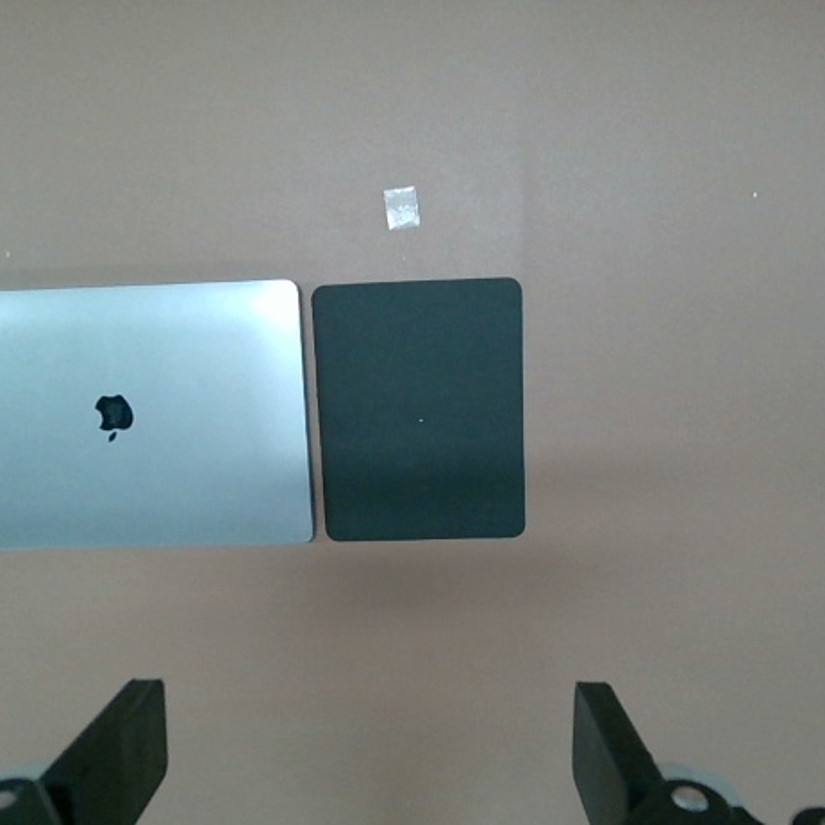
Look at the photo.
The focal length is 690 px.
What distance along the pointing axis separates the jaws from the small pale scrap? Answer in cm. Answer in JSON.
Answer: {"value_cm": 37.8}
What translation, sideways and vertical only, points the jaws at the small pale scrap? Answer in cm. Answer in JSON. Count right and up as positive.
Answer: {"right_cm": 0.1, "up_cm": 19.7}
